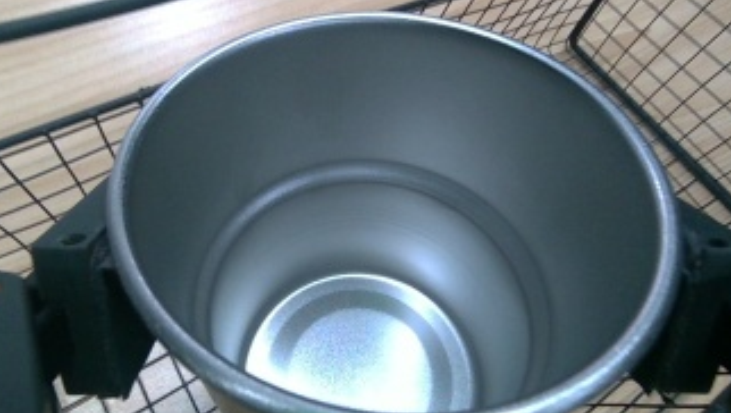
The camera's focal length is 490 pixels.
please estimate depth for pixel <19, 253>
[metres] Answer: 0.186 m
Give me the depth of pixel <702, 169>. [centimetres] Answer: 26.2 cm
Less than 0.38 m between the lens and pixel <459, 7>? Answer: yes
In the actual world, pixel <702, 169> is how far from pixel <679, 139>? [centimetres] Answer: 1.9 cm
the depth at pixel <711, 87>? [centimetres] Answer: 29.6 cm
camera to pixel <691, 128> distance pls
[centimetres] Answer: 27.8 cm
